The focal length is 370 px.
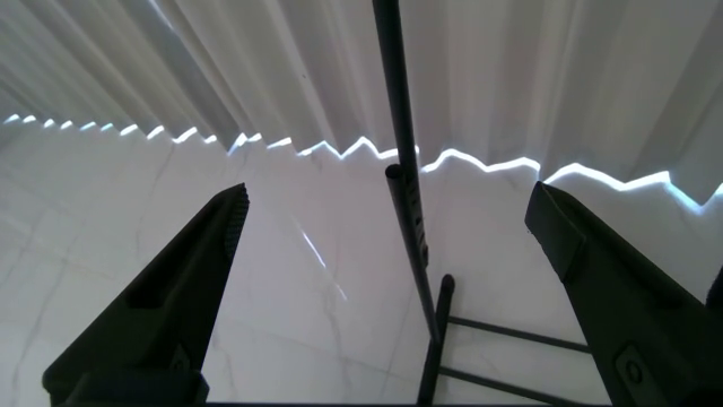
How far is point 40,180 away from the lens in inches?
70.32

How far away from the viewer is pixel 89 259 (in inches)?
56.66

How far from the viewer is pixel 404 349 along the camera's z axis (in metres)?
1.005

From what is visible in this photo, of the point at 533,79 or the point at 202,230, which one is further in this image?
the point at 533,79

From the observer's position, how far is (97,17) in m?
1.263

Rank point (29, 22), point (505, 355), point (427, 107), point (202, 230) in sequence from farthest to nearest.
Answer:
point (29, 22) > point (427, 107) > point (505, 355) > point (202, 230)

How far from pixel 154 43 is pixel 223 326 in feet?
3.290

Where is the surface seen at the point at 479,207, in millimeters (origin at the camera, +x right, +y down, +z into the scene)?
(394, 3, 1198)

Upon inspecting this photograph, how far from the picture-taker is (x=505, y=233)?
1.131 meters

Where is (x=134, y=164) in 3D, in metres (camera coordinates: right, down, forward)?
(-1.043, -0.196, 1.693)

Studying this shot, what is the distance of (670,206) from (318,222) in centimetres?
108.1

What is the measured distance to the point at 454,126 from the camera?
119.4 centimetres

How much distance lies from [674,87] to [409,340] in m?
0.897

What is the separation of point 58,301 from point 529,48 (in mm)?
1768

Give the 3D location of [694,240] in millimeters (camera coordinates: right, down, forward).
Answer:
(915, 91, 995)

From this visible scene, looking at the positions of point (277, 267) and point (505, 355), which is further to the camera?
point (277, 267)

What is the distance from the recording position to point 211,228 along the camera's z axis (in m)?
0.191

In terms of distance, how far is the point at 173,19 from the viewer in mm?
1169

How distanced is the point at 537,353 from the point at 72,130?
7.811 ft

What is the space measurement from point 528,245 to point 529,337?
268mm

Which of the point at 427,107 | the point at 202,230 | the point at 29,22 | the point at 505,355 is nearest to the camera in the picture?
the point at 202,230

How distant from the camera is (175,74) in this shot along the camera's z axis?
1.376 meters

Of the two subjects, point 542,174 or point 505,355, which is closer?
point 505,355
